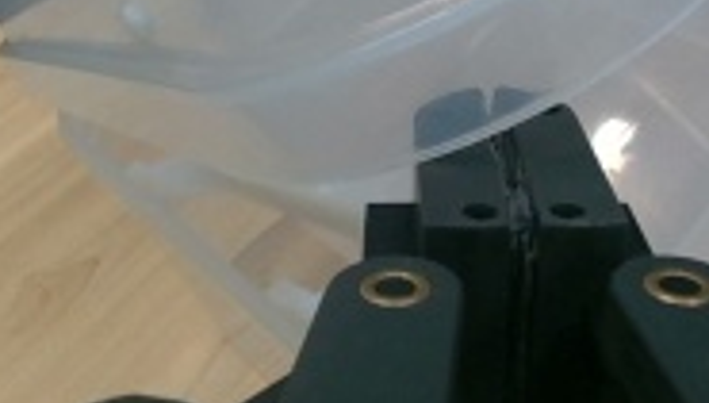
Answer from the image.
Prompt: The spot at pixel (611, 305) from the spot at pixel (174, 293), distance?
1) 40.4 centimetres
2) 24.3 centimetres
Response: 2) 24.3 centimetres

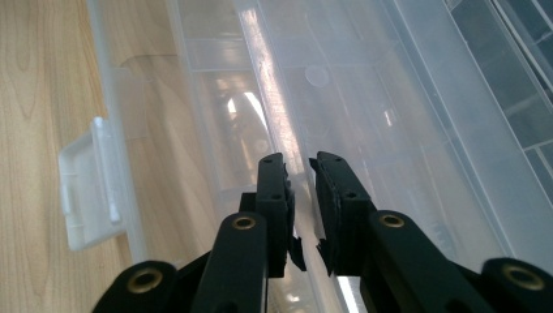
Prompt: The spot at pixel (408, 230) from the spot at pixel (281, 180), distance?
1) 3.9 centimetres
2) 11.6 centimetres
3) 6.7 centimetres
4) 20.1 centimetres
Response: 1) 3.9 centimetres

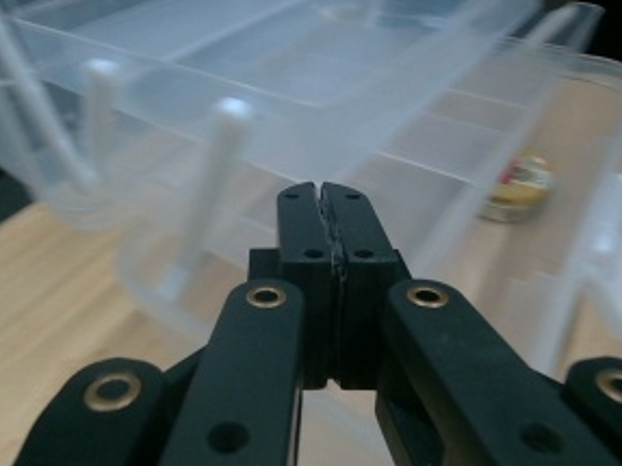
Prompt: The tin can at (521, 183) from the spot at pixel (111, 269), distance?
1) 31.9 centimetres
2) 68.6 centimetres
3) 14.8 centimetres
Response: 1) 31.9 centimetres

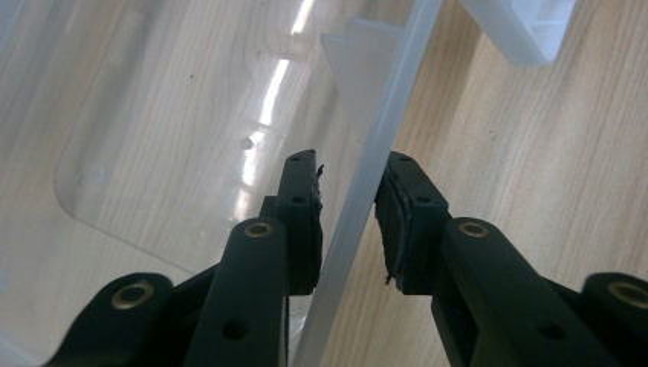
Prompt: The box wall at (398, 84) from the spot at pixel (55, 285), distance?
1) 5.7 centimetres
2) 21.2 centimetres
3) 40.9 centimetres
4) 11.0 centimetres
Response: 2) 21.2 centimetres

